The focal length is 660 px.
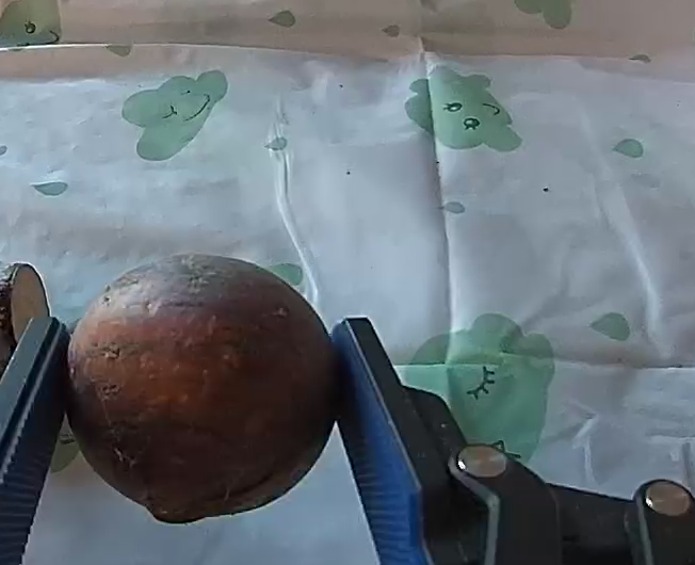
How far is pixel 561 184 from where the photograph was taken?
23.4 centimetres

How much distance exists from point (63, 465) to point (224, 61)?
0.211 m

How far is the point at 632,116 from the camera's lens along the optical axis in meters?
0.268

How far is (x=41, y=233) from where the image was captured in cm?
21.5

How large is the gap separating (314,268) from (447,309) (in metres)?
0.045

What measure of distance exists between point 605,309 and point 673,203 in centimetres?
6.7

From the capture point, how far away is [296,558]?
145 millimetres

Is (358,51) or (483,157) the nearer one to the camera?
(483,157)

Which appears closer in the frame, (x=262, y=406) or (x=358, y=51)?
(x=262, y=406)

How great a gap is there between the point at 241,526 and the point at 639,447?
10.5 centimetres

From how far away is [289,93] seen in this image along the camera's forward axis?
0.913 feet

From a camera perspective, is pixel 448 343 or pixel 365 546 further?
pixel 448 343

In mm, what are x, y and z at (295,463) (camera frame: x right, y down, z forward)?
(-7, 29, 102)

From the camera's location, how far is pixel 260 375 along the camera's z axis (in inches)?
3.85

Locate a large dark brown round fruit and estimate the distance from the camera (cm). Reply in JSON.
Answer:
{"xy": [201, 385], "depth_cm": 9.5}

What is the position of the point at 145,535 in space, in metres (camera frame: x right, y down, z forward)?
(-0.045, 0.063, 0.146)

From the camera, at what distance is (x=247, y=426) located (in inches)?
3.78

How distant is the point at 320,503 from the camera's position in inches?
6.07
